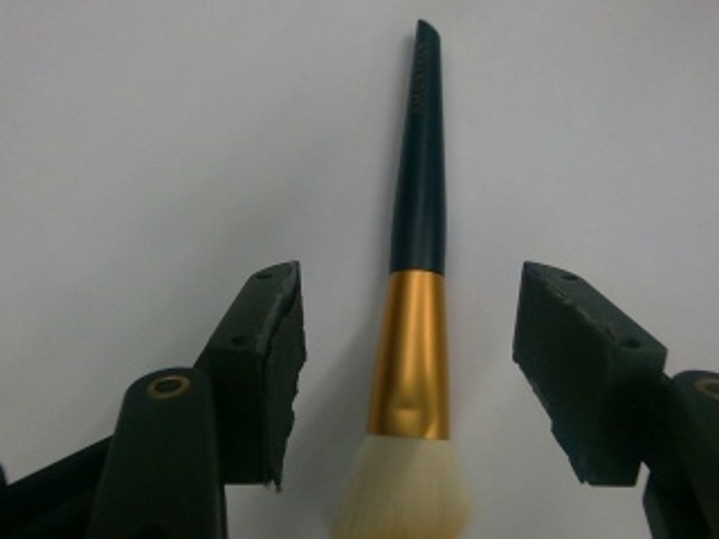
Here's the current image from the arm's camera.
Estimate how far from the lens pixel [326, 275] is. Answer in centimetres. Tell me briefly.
The camera is separated from pixel [326, 275] by 16.1 cm.
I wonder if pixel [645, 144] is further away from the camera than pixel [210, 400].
yep
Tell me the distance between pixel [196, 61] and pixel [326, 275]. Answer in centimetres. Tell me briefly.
The vector from pixel [196, 61] to pixel [326, 275] has a length of 10.1 cm.
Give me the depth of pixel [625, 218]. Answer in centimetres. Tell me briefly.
From the viewpoint of this photo, pixel [625, 218] is 16.9 cm away.
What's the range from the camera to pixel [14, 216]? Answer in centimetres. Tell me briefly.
The estimated depth of pixel [14, 216] from the camera is 16.5 cm.
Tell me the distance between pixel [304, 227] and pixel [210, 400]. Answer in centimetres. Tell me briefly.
The distance of pixel [304, 227] from pixel [210, 400] is about 10.5 cm.
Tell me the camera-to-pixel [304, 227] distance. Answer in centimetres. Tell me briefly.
From the viewpoint of this photo, pixel [304, 227] is 16.6 cm away.
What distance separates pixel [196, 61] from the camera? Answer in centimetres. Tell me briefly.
Along the camera's viewing axis, pixel [196, 61] is 18.9 cm out.
